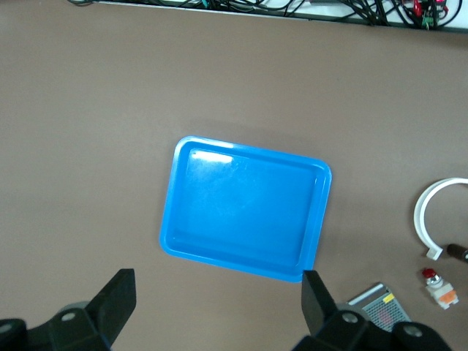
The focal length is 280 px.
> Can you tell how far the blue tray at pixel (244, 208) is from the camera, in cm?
62.8 cm
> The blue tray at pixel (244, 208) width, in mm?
333 mm
